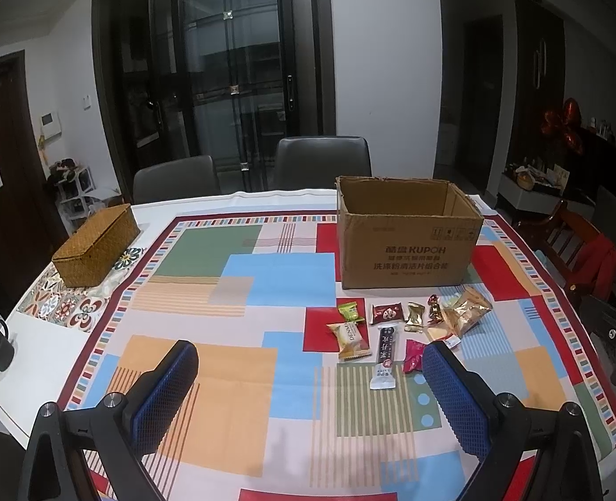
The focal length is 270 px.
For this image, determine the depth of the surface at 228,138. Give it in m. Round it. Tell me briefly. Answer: Looks like 1.6m.
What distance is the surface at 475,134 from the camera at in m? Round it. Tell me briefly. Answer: 2.6m or so.
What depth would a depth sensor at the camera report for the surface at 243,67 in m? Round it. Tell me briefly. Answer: That's 1.3m.
